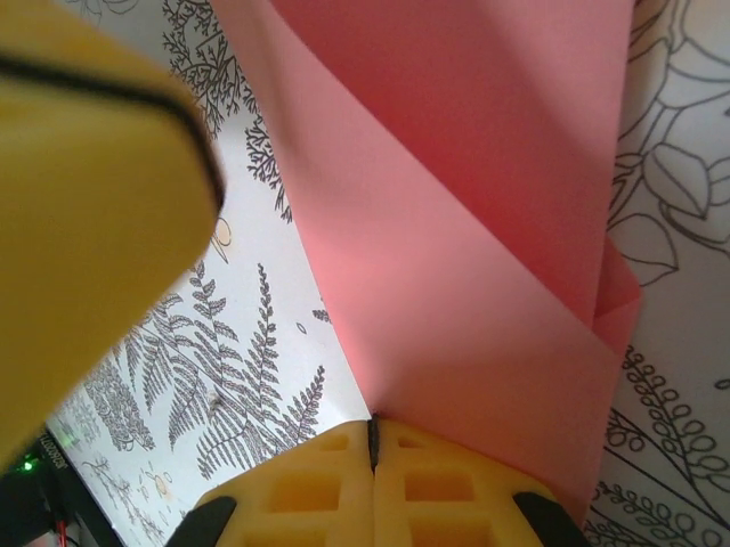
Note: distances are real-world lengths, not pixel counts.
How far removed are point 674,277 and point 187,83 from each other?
4.25 inches

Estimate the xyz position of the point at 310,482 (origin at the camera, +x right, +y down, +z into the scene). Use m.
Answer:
(-0.009, 0.033, 0.071)

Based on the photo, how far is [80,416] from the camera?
0.849ft

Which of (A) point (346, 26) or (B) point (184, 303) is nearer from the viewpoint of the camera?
(A) point (346, 26)

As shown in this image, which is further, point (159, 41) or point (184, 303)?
point (184, 303)

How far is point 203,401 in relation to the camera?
5.76 inches

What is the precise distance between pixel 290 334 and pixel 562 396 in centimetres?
6.3

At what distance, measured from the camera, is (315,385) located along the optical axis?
0.345 ft

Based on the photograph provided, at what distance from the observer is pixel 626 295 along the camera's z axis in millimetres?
57

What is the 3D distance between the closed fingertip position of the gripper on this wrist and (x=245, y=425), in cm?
5.5

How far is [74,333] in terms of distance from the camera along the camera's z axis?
41mm

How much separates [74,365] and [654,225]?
2.58 inches

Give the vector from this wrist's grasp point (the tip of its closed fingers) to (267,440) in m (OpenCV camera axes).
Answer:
(-0.030, 0.012, 0.033)

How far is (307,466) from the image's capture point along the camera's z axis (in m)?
0.071

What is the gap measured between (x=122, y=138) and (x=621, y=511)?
8.0cm

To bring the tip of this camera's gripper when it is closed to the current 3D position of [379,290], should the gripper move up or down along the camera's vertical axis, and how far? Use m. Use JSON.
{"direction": "up", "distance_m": 0.033}

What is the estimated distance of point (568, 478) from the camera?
0.221 feet

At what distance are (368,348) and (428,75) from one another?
49 millimetres

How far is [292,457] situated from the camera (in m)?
0.074

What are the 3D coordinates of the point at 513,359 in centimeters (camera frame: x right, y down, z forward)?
(2.2, 1.3, 6.6)

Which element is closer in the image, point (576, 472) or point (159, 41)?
point (576, 472)

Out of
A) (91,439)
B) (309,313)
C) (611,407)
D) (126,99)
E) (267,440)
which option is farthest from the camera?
(91,439)

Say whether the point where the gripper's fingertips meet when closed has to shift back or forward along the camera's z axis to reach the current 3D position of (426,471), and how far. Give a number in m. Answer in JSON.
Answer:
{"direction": "back", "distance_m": 0.023}

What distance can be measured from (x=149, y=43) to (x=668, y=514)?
0.145 meters

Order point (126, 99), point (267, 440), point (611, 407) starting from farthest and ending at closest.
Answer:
1. point (267, 440)
2. point (611, 407)
3. point (126, 99)

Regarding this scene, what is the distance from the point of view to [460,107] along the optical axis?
0.206 ft

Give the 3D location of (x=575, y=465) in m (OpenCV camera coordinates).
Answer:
(0.031, 0.029, 0.066)
